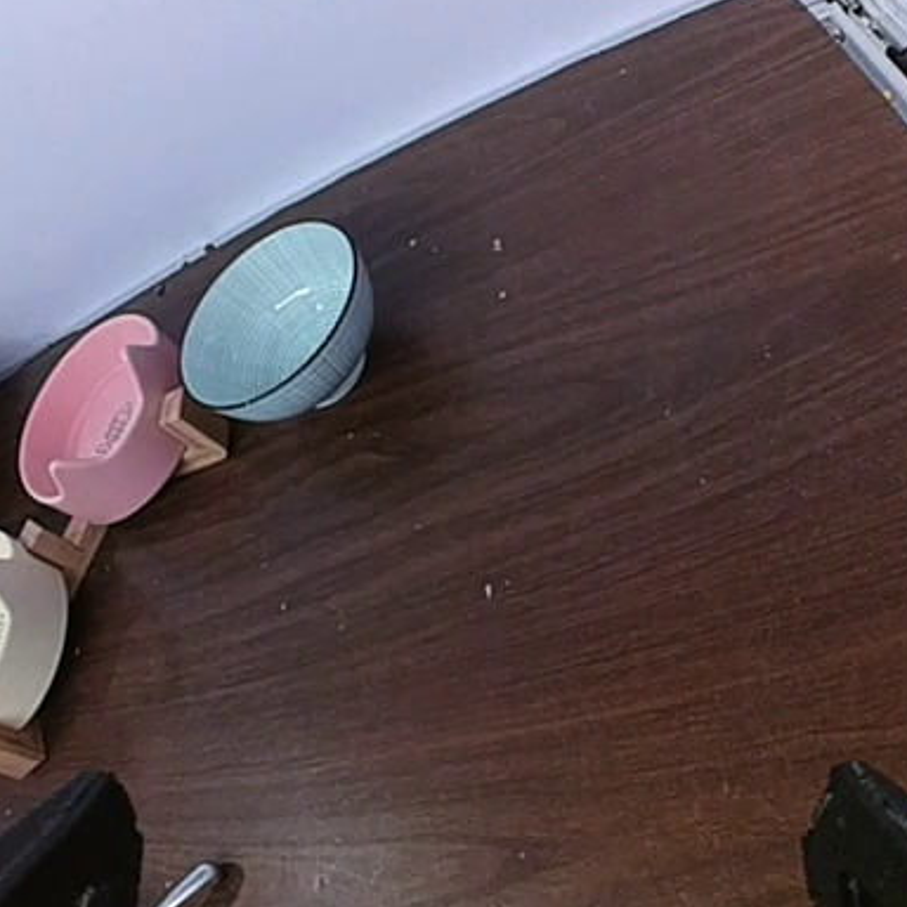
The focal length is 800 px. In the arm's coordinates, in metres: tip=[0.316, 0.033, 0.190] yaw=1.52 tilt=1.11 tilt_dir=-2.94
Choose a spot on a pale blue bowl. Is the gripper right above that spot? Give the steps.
Pale blue bowl: pixel (277, 331)
Where the gripper would land: (729, 856)
Offset right in the image ≈ -0.188 m
Offset up in the image ≈ 0.270 m
Image right, in the arm's axes = (cos(yaw), sin(yaw)) = (cos(1.52), sin(1.52)) = (0.051, 0.999)
Image up, in the arm's axes = (-sin(yaw), cos(yaw)) = (-0.999, 0.051)
Move = offset right * image right + offset up * image up = -0.188 * (0.051, 0.999) + 0.270 * (-0.999, 0.051) = (-0.279, -0.174) m
Target = tip + move = (0.316, 0.033) + (-0.279, -0.174) = (0.037, -0.141) m
Distance to move = sqrt((-0.279)^2 + (-0.174)^2) = 0.329 m
Lined up (within 0.02 m)? 0.329 >= 0.02, so no
